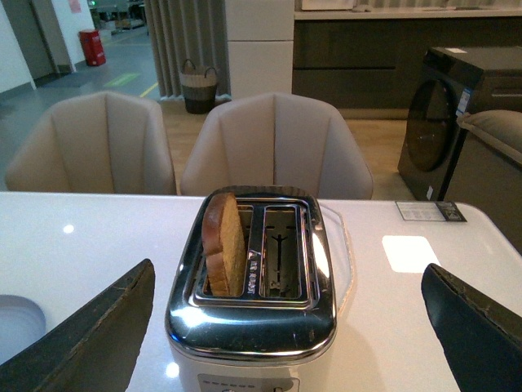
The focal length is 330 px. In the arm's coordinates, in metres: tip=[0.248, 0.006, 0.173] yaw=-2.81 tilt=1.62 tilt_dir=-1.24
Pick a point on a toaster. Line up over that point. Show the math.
Toaster: at (254, 303)
Where the gripper would land: below the picture
Gap right in the picture ≈ -0.017 m
Gap up in the picture ≈ 0.132 m
Picture right, in the arm's axes = (cos(yaw), sin(yaw)) = (cos(-2.81), sin(-2.81)) = (-0.946, -0.326)
Picture up, in the arm's axes = (-sin(yaw), cos(yaw)) = (0.326, -0.946)
Move = gap right × picture right + gap up × picture up = -0.017 × (-0.946, -0.326) + 0.132 × (0.326, -0.946) = (0.059, -0.119) m
Target = tip + move = (0.248, 0.006) + (0.059, -0.119) = (0.307, -0.113) m
Length of the move = √(0.059² + (-0.119)²) = 0.133 m
Lined up before moving (within 0.02 m)? 0.133 ≥ 0.02, so no
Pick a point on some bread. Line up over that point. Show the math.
Bread: at (224, 246)
Where the gripper would land: below the picture
Gap right in the picture ≈ -0.046 m
Gap up in the picture ≈ 0.181 m
Picture right, in the arm's axes = (cos(yaw), sin(yaw)) = (cos(-2.81), sin(-2.81)) = (-0.946, -0.326)
Picture up, in the arm's axes = (-sin(yaw), cos(yaw)) = (0.326, -0.946)
Move = gap right × picture right + gap up × picture up = -0.046 × (-0.946, -0.326) + 0.181 × (0.326, -0.946) = (0.103, -0.156) m
Target = tip + move = (0.248, 0.006) + (0.103, -0.156) = (0.351, -0.150) m
Length of the move = √(0.103² + (-0.156)²) = 0.187 m
Lined up before moving (within 0.02 m)? 0.187 ≥ 0.02, so no
